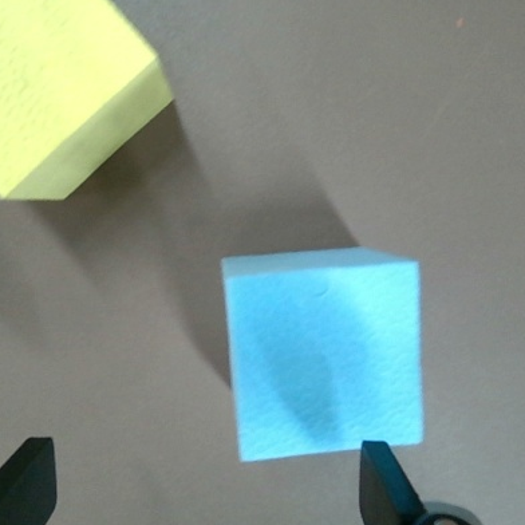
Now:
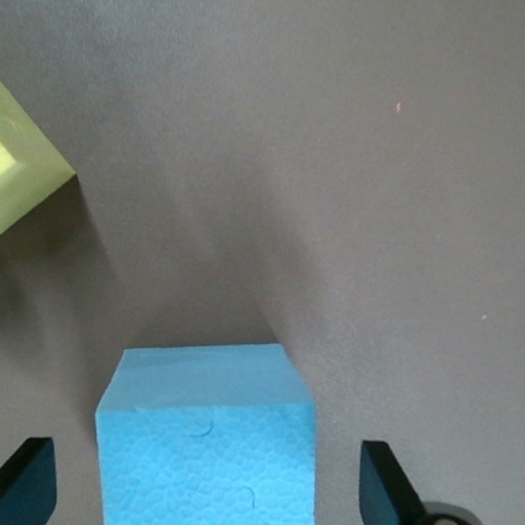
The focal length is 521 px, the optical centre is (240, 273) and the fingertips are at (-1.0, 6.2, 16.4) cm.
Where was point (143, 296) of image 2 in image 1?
[234, 211]
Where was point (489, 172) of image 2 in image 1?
out of view
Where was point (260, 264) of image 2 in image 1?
[338, 175]
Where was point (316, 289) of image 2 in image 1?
[389, 197]
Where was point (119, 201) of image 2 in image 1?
[212, 122]
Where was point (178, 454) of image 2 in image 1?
[298, 313]
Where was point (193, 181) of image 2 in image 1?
[276, 101]
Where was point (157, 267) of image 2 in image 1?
[246, 182]
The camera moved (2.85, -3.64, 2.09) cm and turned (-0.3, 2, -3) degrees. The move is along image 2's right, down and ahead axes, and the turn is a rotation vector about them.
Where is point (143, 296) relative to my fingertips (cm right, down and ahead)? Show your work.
In image 1: (234, 211)
Lens distortion: small
With the camera's turn undone = (234, 211) rotated by (0.3, -2, 3) degrees = (219, 207)
Parallax in y = 207 − 296 = -89 px
Pixels from centre = 207 − 273 = -66 px
Depth = (focal length × move down − pixels from centre × move ahead) ÷ parallax = (521 × (-3.64) − (-66) × 2.09) ÷ (-89) = (-1896.44 − (-137.94)) ÷ (-89) = -1758.5 ÷ (-89) = 19.8 cm
Right of the camera = (x − centre x) × depth ÷ focal length = (143 − 240) × 19.8 ÷ 521 = -3.7 cm
Down from the camera = (y − centre y) × depth ÷ focal length = (296 − 273) × 19.8 ÷ 521 = 0.9 cm
From the fingertips = (right, down, depth) − fingertips = (-3.7, 0.9, 19.8) − (-1.0, 6.2, 16.4) = (-2.7, -5.3, 3.4) cm
Would the fingertips close on that exact spot? no
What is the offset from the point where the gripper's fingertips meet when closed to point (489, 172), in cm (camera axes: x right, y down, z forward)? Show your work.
In image 1: out of view, so can't triangulate
Depth ≈ 19.8 cm
Right of the camera ≈ 9.6 cm
Down from the camera ≈ -3.9 cm
From the fingertips = (right, down, depth) − fingertips = (9.6, -3.9, 19.8) − (-1.0, 6.2, 16.4) = (10.6, -10.1, 3.4) cm
Would the fingertips close on that exact spot? no
